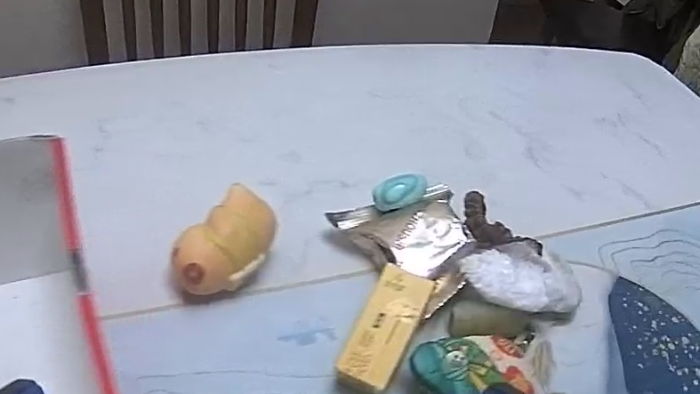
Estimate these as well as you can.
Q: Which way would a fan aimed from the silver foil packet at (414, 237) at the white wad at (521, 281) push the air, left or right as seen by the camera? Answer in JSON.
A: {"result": "right"}
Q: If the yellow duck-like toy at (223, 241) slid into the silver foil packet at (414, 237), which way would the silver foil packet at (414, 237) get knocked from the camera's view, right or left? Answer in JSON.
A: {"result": "right"}
